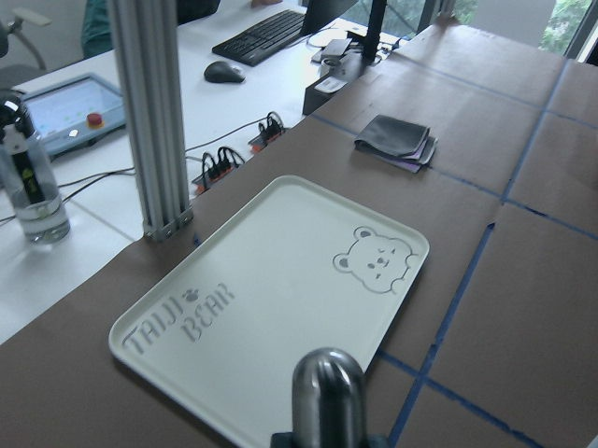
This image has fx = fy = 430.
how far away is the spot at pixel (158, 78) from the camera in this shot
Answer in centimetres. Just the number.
46.9
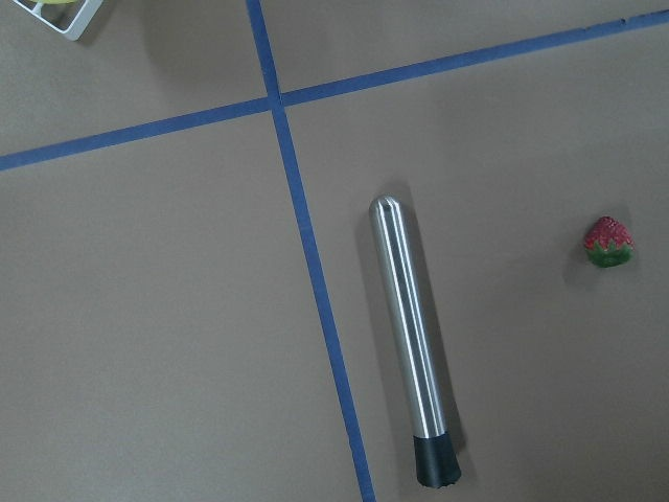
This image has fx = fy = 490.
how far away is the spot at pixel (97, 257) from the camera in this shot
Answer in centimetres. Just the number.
35.0
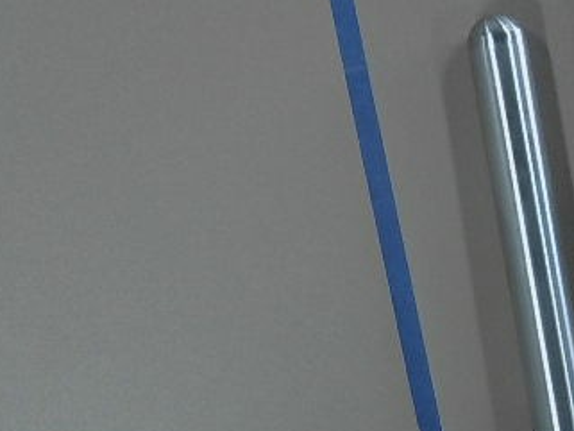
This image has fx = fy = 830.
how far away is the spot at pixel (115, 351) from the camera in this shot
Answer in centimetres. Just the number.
36.7
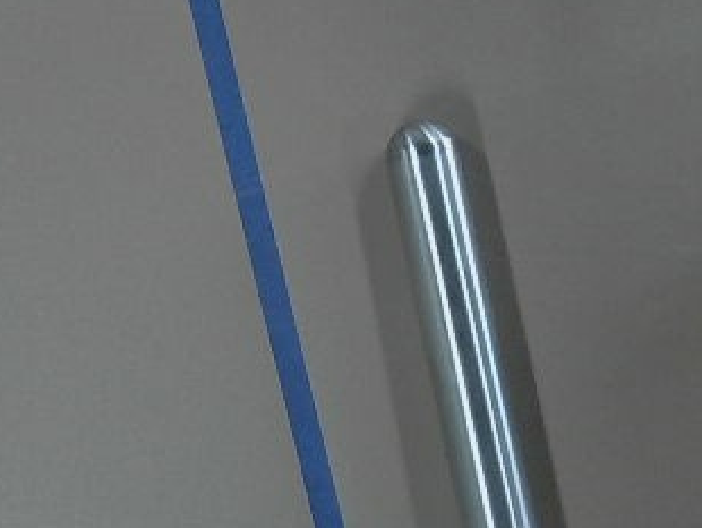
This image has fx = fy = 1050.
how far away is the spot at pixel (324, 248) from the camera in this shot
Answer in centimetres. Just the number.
35.8
